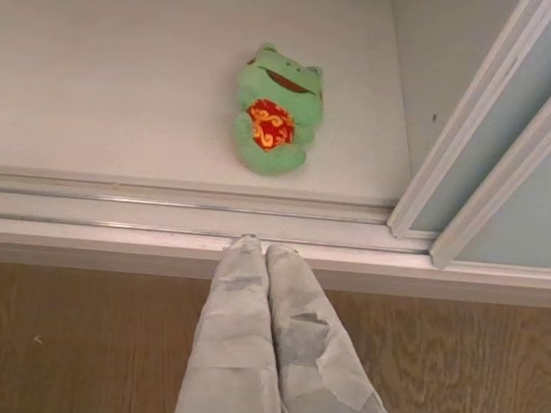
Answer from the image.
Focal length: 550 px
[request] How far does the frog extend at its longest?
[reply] 16.2 cm
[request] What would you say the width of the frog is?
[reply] 11.3 cm
